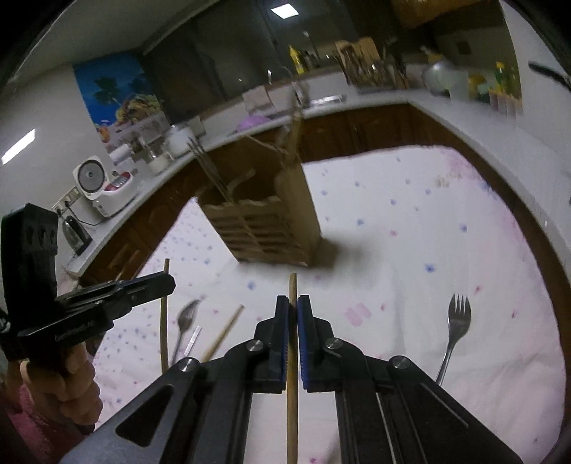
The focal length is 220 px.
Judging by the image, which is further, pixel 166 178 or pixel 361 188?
pixel 166 178

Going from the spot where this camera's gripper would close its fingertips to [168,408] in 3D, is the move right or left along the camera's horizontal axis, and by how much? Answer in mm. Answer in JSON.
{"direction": "left", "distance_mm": 38}

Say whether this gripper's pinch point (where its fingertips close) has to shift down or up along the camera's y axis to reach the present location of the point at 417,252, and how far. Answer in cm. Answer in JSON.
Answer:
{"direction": "up", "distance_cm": 2.6}

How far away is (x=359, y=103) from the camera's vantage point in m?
0.940

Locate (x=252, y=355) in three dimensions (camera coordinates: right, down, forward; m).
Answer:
(-0.014, 0.041, 0.074)

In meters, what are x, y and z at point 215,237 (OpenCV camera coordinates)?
(-0.164, -0.016, 0.461)

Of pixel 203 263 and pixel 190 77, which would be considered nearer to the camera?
pixel 203 263

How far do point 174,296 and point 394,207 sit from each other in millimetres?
422

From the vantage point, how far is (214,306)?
0.313 metres

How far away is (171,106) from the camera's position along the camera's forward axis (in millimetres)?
1782

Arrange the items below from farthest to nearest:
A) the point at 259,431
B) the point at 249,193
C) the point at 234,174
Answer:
the point at 234,174
the point at 249,193
the point at 259,431

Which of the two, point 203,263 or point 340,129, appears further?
point 340,129

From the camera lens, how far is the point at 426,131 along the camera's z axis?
0.724 metres

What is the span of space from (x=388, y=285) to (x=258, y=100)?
179.4 cm

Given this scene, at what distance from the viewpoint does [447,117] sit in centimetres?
47.7

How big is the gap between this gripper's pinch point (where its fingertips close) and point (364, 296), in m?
0.147

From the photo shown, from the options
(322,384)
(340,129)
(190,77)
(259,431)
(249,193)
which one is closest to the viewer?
(322,384)

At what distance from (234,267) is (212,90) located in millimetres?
2098

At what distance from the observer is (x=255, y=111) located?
1576 mm

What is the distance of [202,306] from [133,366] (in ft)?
0.594

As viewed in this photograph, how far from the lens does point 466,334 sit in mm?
158

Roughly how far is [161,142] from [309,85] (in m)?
1.383

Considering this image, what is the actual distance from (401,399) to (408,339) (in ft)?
0.550

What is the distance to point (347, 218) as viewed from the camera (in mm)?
358

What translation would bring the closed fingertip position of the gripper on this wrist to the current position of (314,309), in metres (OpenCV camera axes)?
(0.028, 0.042, 0.128)

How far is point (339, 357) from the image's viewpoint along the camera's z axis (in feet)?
0.237

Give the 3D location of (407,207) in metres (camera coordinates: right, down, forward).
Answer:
(0.196, -0.062, 0.326)
